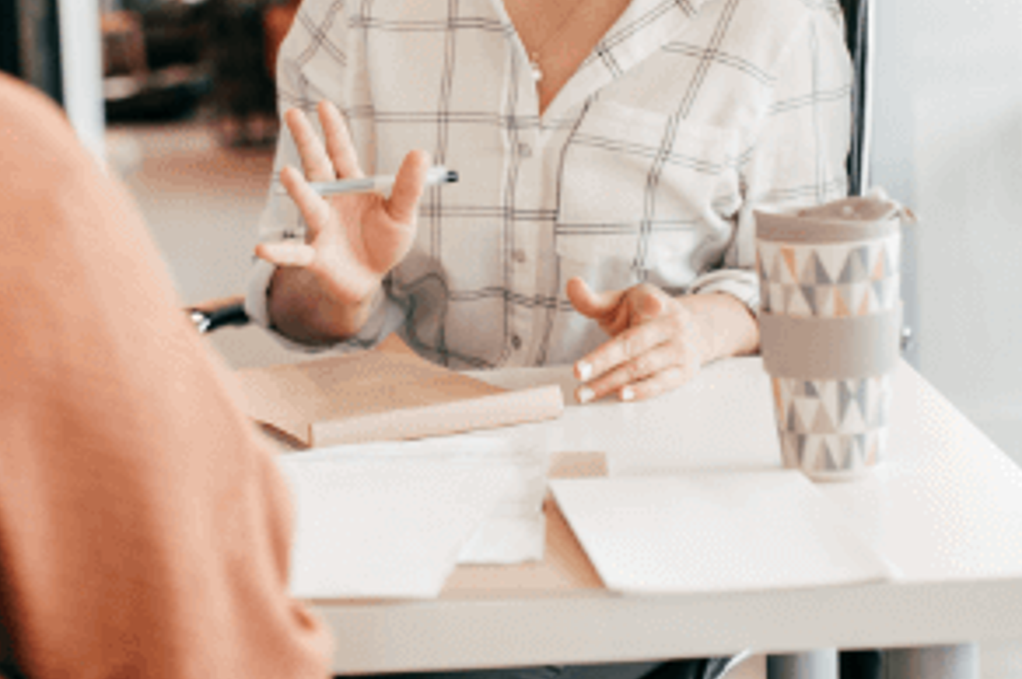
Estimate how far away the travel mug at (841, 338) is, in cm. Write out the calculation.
Endpoints: (832, 199), (841, 480)
Actual size ≈ 18.0 cm
Size in pixels = √((841 − 832)² + (480 − 199)²) = 281 px
Focal length ≈ 2160 px
Depth = focal length × actual size / size in pixels = 2160 × 18.0 / 281 = 138.4 cm
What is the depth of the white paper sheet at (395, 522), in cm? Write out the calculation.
Endpoints: (292, 524), (542, 519)
Actual size ≈ 15.4 cm
Size in pixels = √((542 − 292)² + (524 − 519)²) = 250 px
Depth = focal length × actual size / size in pixels = 2160 × 15.4 / 250 = 133.1 cm
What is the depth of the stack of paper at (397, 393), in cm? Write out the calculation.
Endpoints: (246, 409), (556, 386)
Actual size ≈ 22.4 cm
Size in pixels = √((556 − 246)² + (409 − 386)²) = 311 px
Depth = focal length × actual size / size in pixels = 2160 × 22.4 / 311 = 155.6 cm
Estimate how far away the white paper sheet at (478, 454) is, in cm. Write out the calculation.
Endpoints: (283, 468), (559, 435)
Actual size ≈ 18.5 cm
Size in pixels = √((559 − 283)² + (468 − 435)²) = 278 px
Depth = focal length × actual size / size in pixels = 2160 × 18.5 / 278 = 143.7 cm
